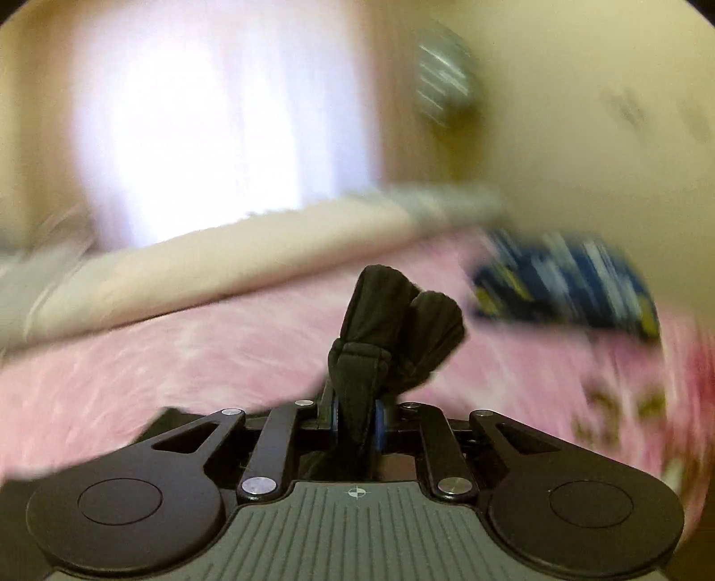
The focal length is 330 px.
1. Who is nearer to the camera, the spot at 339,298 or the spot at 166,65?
spot at 339,298
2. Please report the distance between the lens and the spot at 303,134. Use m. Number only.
1.72
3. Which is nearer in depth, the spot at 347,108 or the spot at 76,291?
spot at 76,291
